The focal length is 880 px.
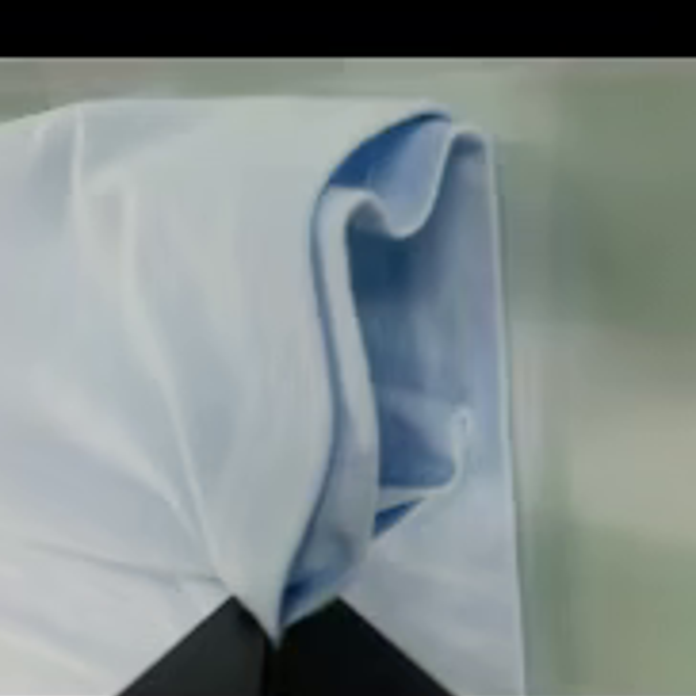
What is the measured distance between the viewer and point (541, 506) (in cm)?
18.6

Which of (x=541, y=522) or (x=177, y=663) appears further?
(x=541, y=522)

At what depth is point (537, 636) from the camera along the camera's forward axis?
0.199 meters

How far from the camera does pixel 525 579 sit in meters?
0.195

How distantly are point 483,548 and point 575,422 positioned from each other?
0.131 ft

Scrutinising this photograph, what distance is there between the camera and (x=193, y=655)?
0.140m

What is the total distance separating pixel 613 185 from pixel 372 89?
0.048 m

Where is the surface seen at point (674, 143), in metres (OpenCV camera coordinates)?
(0.052, -0.032, 0.150)

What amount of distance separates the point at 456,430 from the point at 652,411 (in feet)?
0.132

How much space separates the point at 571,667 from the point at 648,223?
0.333 feet

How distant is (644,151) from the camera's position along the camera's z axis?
15.4 cm

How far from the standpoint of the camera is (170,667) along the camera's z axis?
13.4cm

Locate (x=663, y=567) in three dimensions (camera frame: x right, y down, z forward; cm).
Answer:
(6.2, 4.4, 17.7)

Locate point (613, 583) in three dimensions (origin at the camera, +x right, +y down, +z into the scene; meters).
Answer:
(0.055, 0.049, 0.184)

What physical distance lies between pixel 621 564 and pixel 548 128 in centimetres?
8.8

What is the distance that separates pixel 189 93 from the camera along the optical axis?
193 millimetres

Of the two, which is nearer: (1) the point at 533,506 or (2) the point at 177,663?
(2) the point at 177,663

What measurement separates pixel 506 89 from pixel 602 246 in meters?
0.032

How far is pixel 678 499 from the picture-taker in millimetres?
169

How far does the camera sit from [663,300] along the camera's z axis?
159mm
